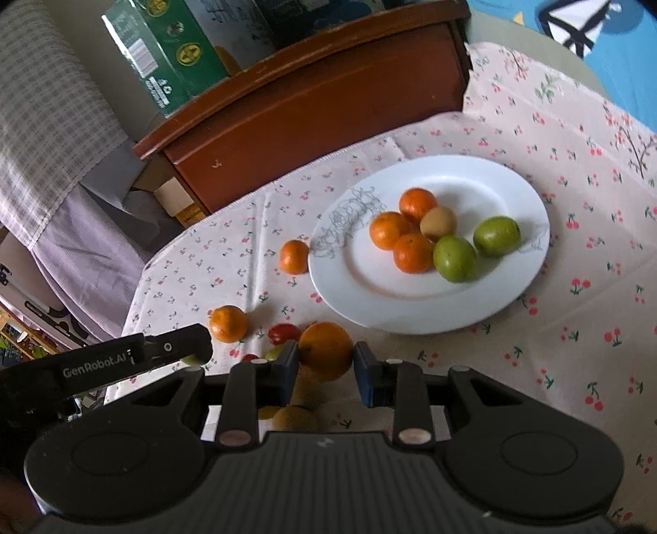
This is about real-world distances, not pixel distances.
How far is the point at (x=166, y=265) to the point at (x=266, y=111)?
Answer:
26.4 centimetres
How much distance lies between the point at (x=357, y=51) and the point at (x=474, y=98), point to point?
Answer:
15.9 centimetres
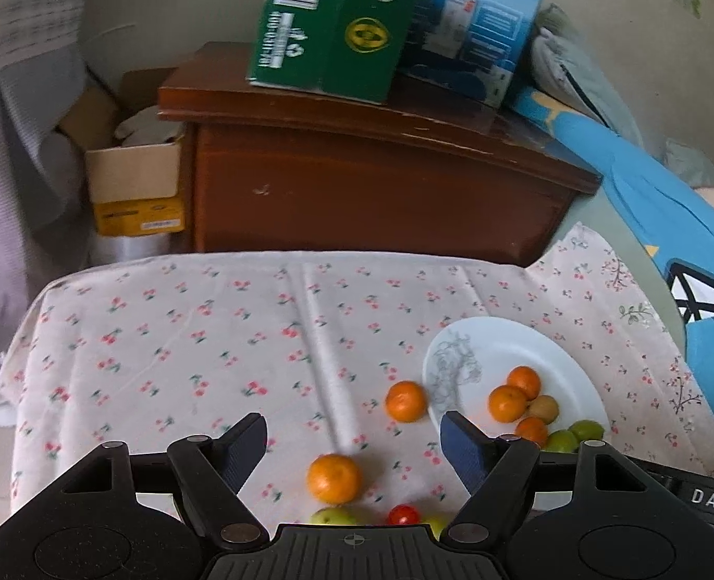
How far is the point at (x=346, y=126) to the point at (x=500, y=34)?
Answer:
35.2 centimetres
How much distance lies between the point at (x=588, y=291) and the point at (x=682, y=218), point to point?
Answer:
15.4 centimetres
